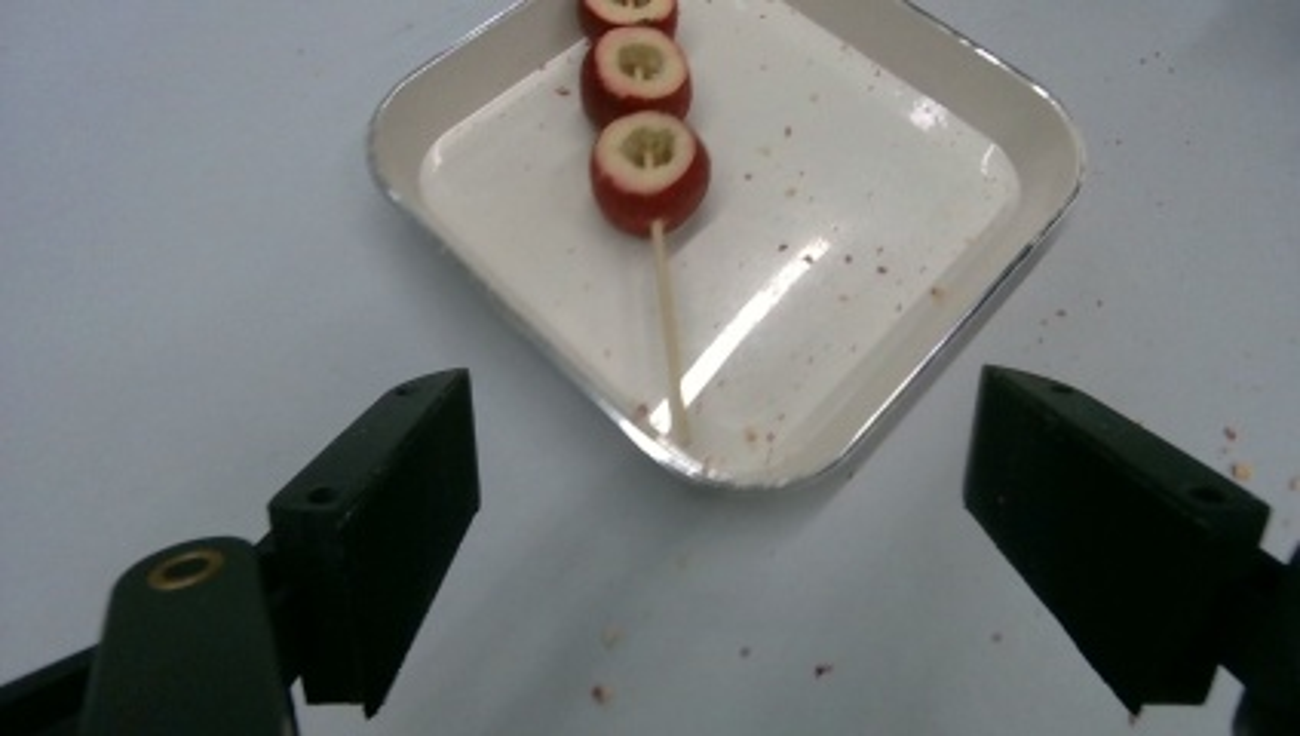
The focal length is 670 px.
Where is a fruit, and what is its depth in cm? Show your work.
Pixel: (651, 164)
Opposite edges: (650, 111), (650, 231)
Apparent span = 231 - 111 = 120 px
Actual span ~ 3.2 cm
Distance from the camera = focal length * actual span / apparent span = 670 * 3.2 / 120 = 17.9 cm
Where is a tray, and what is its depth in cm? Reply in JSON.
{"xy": [896, 151], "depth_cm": 19.3}
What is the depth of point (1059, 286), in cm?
18.0
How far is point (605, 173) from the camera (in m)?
0.168
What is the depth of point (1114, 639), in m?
0.072
